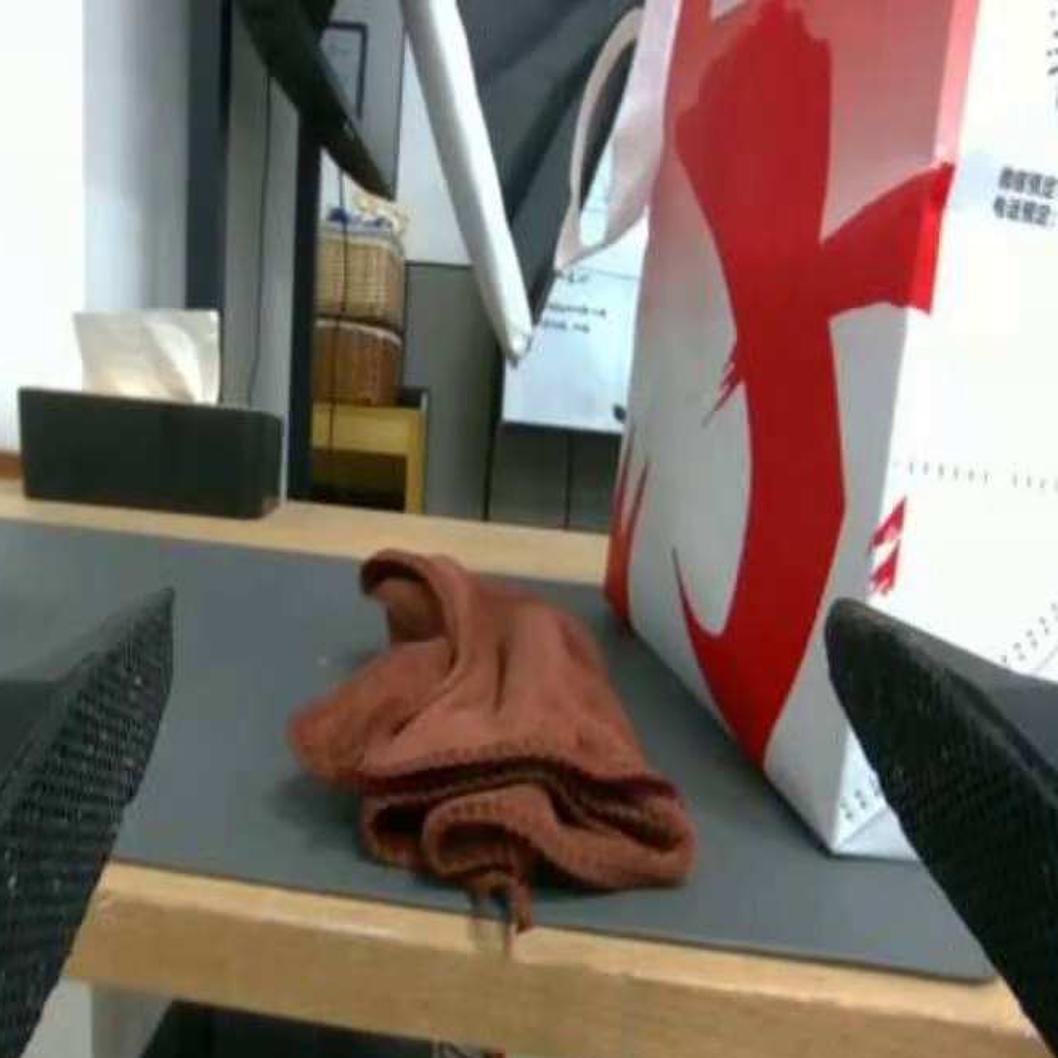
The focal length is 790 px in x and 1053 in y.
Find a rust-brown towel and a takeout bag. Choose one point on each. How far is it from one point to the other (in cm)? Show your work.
Rust-brown towel: pixel (485, 744), depth ≈ 27.4 cm
Takeout bag: pixel (912, 366), depth ≈ 27.4 cm
Gap in the image plane ≈ 18.0 cm
Depth gap = 27.4 - 27.4 = 0.0 cm
Distance = sqrt(gap in the image plane^2 + depth gap^2) = sqrt(18.0^2 + 0.0^2) = 18.0 cm
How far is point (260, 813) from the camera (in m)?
0.310
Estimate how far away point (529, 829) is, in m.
0.263
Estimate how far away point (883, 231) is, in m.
0.280
